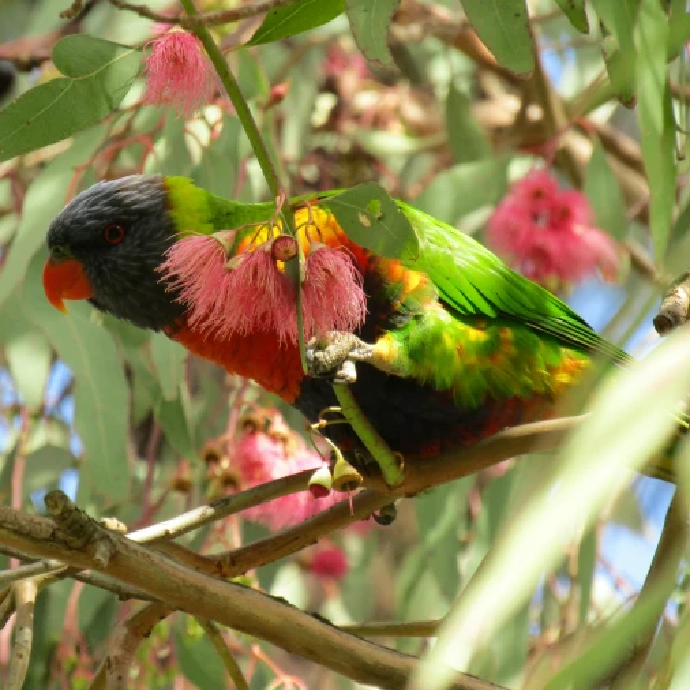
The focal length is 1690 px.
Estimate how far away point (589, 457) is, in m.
0.331
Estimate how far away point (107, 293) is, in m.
0.645
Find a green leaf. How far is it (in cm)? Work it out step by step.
Position in the image: (89, 392)
Edge pixels: (42, 252), (122, 498)
Span in pixels = √((122 - 42)² + (498 - 252)²) = 259 px
True span ≈ 9.8 cm
Distance = focal length · true span / span in pixels = 1690 · 9.8 / 259 = 63.9 cm
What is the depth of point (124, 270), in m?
0.634
